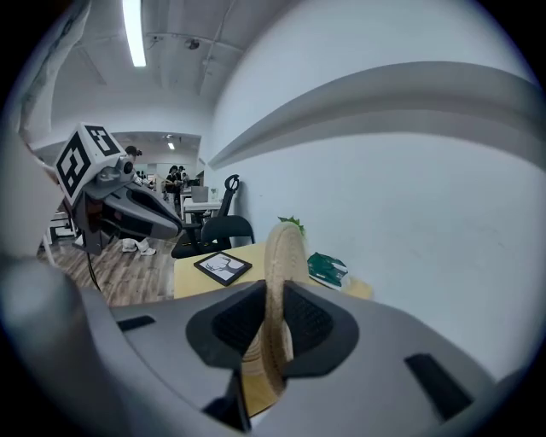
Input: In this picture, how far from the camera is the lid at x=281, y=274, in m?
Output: 0.114 m
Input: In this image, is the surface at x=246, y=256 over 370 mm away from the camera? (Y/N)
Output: Y
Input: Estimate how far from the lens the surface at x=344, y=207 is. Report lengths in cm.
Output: 51.0 cm
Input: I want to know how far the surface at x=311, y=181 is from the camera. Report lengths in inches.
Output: 25.2 in
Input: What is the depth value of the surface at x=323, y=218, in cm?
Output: 59.5 cm
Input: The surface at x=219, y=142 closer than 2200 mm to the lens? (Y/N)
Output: Y
